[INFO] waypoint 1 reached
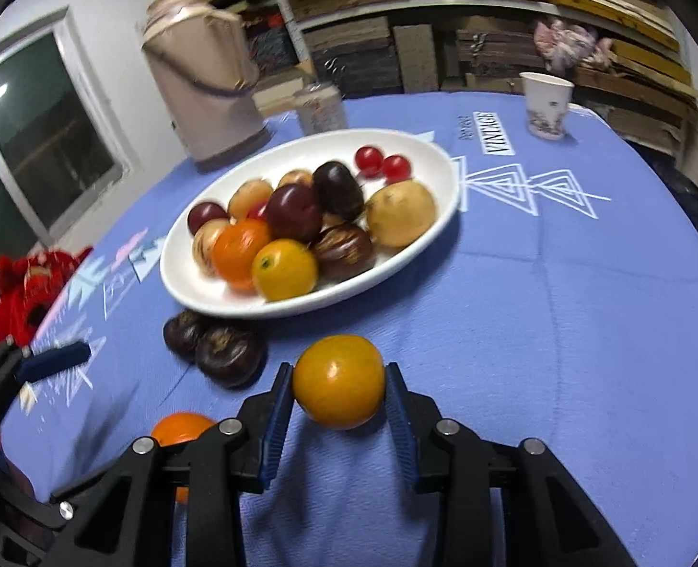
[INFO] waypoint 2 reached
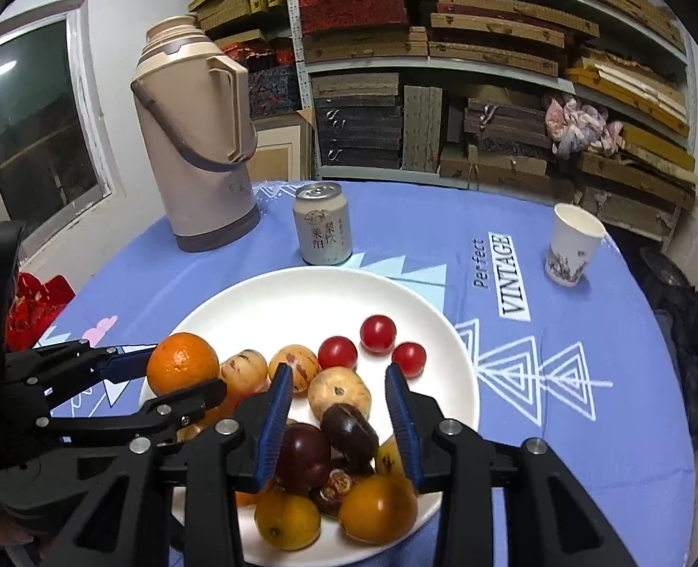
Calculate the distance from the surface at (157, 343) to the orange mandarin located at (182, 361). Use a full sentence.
The surface at (157, 343) and the orange mandarin located at (182, 361) are 17.9 cm apart.
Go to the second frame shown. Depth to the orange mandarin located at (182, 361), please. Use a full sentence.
From the look of it, the orange mandarin located at (182, 361) is 14.2 cm from the camera.
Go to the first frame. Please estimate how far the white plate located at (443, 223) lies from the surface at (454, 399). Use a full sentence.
Measured point to point, the white plate located at (443, 223) and the surface at (454, 399) are 9.5 cm apart.
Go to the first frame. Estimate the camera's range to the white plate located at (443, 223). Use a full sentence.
From the look of it, the white plate located at (443, 223) is 16.0 cm from the camera.
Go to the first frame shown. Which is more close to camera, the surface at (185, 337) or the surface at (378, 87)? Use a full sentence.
Weighing the surface at (185, 337) against the surface at (378, 87) for camera distance, the nearer is the surface at (185, 337).
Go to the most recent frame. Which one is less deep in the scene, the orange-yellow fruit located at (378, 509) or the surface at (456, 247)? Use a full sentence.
Of the orange-yellow fruit located at (378, 509) and the surface at (456, 247), the camera is closer to the orange-yellow fruit located at (378, 509).
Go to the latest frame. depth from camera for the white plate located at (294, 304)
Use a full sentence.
The distance from the camera to the white plate located at (294, 304) is 28.3 cm.
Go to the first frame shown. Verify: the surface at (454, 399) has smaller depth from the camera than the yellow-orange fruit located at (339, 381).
no
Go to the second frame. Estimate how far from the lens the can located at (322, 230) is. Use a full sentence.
The distance between the lens and the can located at (322, 230) is 32.3 cm.
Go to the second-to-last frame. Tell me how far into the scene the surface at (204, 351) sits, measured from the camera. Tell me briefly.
The surface at (204, 351) sits 15.4 cm from the camera.
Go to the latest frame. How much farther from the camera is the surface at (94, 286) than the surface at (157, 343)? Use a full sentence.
How much farther the surface at (94, 286) is than the surface at (157, 343) from the camera: 9.4 cm.
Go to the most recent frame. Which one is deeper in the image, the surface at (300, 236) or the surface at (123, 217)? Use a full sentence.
Of the surface at (123, 217) and the surface at (300, 236), the one with the larger depth is the surface at (123, 217).
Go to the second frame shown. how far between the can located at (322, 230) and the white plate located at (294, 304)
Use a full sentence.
As the crow flies, the can located at (322, 230) to the white plate located at (294, 304) is 9.2 cm.
